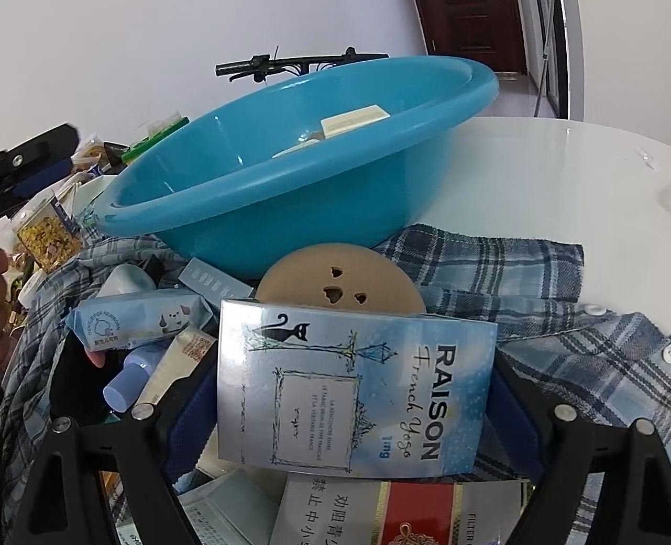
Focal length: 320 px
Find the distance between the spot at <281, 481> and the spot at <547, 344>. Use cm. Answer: 13.0 centimeters
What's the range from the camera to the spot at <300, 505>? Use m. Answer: 0.088 meters
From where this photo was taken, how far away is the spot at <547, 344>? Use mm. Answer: 123 millimeters
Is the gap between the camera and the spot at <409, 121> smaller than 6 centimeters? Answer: no
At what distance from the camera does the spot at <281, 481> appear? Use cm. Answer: 10.6 centimeters
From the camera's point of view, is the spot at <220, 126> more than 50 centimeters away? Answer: no
